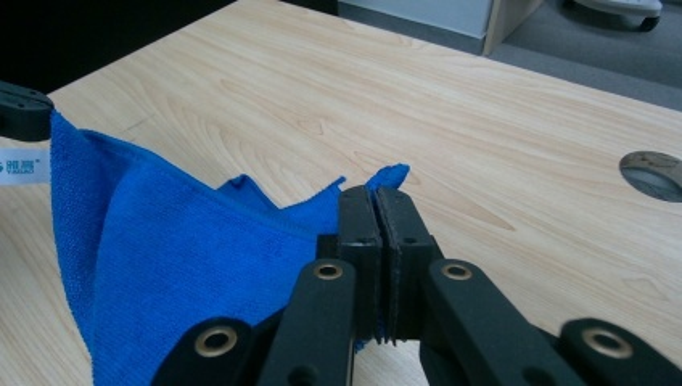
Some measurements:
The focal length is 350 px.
Please give distance of point column 555, row 301 from point column 396, row 206. [centimetres]

16.1 cm.

Okay, point column 345, row 121 versus point column 632, row 86: which one's closer to the camera?

Point column 345, row 121.

Is the separation between point column 518, row 222 and the camera under 10 cm? True or false?

False.

